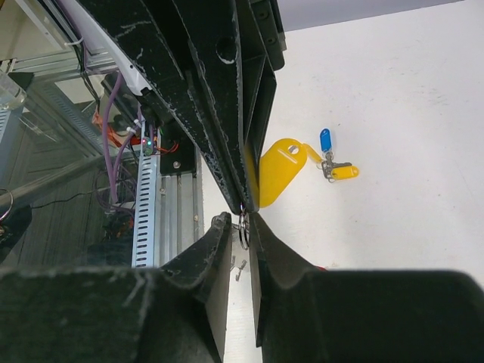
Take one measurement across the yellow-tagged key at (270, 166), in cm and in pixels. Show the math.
Physical span ≈ 2.1 cm
Opposite edges: (260, 158), (290, 182)
Apparent span = √((290 − 260)² + (182 − 158)²) = 38 px
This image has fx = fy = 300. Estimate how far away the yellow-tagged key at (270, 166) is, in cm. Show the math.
Distance from the camera = focal length × physical span ÷ apparent span = 300 × 2.1 ÷ 38 = 16.6 cm
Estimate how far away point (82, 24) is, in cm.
68.7
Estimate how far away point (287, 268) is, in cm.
8.0
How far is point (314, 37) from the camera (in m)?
0.676
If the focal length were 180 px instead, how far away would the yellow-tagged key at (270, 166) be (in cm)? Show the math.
Distance from the camera = focal length × physical span ÷ apparent span = 180 × 2.1 ÷ 38 = 9.9 cm
